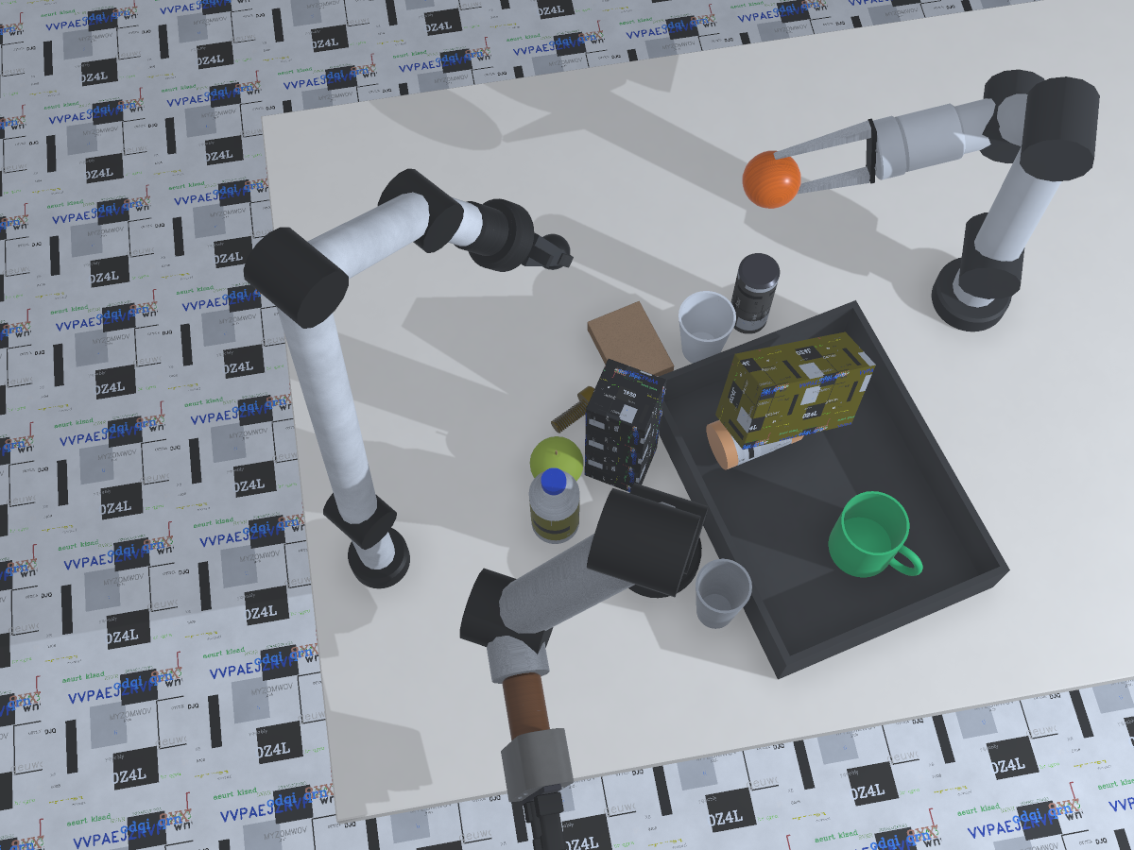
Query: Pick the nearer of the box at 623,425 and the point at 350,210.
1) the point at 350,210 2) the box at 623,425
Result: 2
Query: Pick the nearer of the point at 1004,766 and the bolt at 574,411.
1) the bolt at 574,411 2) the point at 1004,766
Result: 1
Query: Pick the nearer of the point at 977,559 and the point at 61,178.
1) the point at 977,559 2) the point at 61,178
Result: 1
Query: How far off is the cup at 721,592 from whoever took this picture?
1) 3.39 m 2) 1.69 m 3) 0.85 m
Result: 2
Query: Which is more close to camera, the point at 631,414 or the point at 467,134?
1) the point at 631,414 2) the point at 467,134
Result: 1
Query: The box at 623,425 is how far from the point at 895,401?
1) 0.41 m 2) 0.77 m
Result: 1
